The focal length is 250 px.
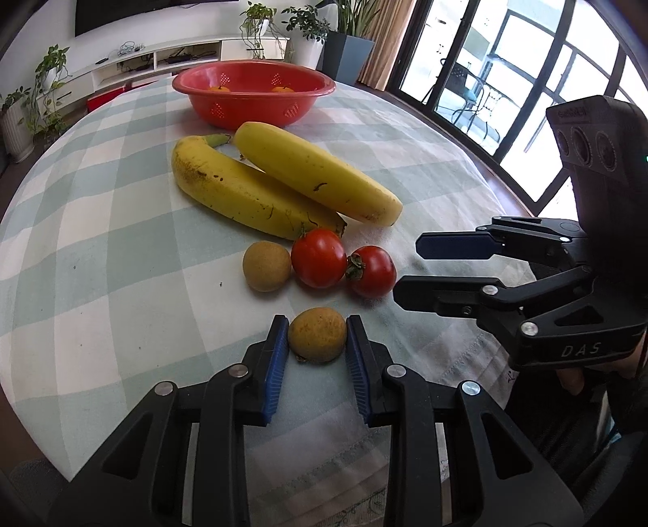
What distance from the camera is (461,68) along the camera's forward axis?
1.573 m

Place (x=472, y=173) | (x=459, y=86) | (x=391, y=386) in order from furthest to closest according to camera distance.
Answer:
(x=459, y=86), (x=472, y=173), (x=391, y=386)

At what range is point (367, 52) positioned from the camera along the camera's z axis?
1.736 metres

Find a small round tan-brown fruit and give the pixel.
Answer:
(316, 339)

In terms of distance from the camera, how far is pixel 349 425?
0.104m

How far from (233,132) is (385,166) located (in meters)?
0.172

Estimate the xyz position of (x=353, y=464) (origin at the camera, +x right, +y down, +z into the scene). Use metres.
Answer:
(0.018, 0.099, 0.090)

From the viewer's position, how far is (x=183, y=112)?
26.1cm

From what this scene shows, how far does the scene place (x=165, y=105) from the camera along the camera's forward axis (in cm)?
27.2

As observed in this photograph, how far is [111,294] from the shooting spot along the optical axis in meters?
0.115

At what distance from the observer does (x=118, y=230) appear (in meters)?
0.141

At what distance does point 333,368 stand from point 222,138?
222mm

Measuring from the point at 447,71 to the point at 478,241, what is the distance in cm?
265.9

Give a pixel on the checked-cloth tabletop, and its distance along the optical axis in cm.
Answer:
[101, 260], 12.4 cm

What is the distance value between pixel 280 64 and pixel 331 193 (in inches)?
12.04

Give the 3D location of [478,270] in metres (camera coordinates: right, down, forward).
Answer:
(0.145, 0.008, 0.190)

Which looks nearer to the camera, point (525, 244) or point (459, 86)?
point (525, 244)

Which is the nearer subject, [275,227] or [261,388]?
[261,388]

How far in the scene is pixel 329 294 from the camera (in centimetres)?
15.0
